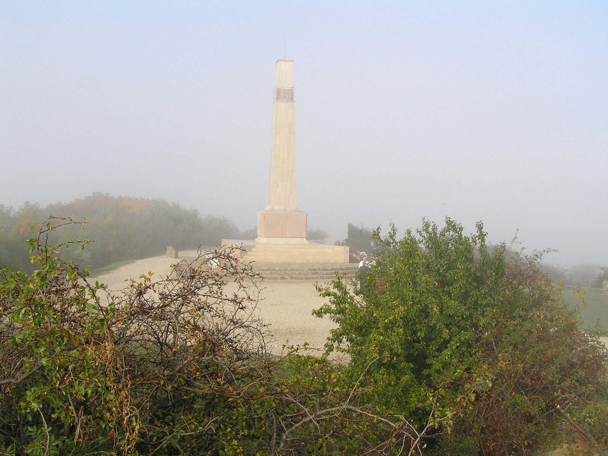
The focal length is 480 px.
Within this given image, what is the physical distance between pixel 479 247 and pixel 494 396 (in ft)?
8.28

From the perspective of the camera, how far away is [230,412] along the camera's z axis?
3340mm

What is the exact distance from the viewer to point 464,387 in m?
5.54

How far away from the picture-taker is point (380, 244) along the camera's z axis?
793cm

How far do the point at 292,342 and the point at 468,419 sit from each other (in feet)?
13.3

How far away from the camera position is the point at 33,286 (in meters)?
2.63

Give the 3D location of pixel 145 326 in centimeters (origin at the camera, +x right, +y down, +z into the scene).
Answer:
(-105, 65, 319)

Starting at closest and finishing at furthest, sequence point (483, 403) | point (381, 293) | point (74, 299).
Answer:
point (74, 299) < point (483, 403) < point (381, 293)

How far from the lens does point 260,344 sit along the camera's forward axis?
3.69 meters

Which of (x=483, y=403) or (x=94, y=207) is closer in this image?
(x=483, y=403)

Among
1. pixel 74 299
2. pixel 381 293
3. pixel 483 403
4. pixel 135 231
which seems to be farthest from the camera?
pixel 135 231

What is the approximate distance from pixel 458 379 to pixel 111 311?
4475mm

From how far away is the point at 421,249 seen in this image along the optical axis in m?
7.61

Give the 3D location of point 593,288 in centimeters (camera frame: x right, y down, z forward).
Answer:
(1119, 236, 1859)

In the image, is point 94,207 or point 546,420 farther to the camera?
point 94,207

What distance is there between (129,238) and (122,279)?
10505 millimetres

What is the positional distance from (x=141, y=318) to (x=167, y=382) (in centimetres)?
45

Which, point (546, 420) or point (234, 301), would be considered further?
point (546, 420)

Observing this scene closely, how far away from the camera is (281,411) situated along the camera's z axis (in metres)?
3.54

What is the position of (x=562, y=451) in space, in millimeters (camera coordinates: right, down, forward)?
(2756, 2387, 5137)

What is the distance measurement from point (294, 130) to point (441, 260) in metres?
13.8

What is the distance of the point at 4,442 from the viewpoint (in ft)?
9.33

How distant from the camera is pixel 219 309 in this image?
383cm
